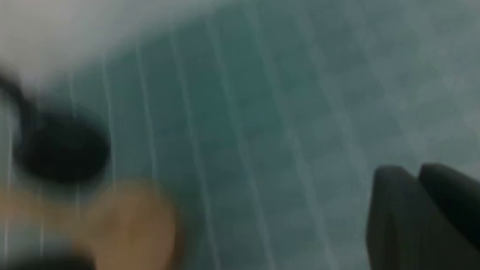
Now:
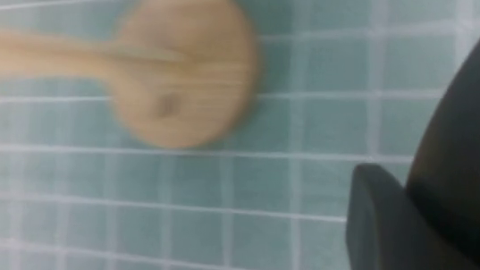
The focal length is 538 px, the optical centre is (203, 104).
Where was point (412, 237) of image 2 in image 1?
on the gripper
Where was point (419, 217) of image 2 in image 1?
on the gripper
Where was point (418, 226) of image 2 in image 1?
on the gripper
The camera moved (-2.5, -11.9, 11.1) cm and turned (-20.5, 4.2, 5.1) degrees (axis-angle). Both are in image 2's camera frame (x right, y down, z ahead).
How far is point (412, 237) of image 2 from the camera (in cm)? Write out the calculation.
Same point in image 1: it moves with the camera, so can't triangulate
Estimated depth ≈ 8.6 cm
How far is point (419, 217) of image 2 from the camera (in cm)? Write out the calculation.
Same point in image 1: it moves with the camera, so can't triangulate
Estimated depth ≈ 9.2 cm
